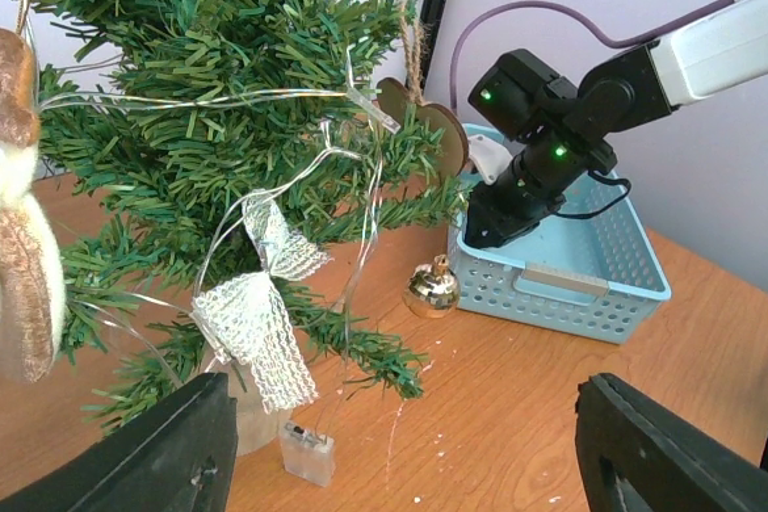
If a cover slid in from the right edge of the image, would the bow at pixel 242,317 be hidden after or before the small gold bell at pixel 432,293?
Answer: after
If someone said the small gold bell at pixel 432,293 is to the right of the bow at pixel 242,317 in this photo, would they be right?
Answer: yes
Suppose a depth sensor read the small gold bell at pixel 432,293 as exactly as far away as the bow at pixel 242,317, and the reading for the bow at pixel 242,317 was accurate. Was the reading for the small gold bell at pixel 432,293 too low or too high?
Answer: too low
Suppose a person claims the bow at pixel 242,317 is closer to the lens than the small gold bell at pixel 432,293. Is that person right or wrong?
Answer: right
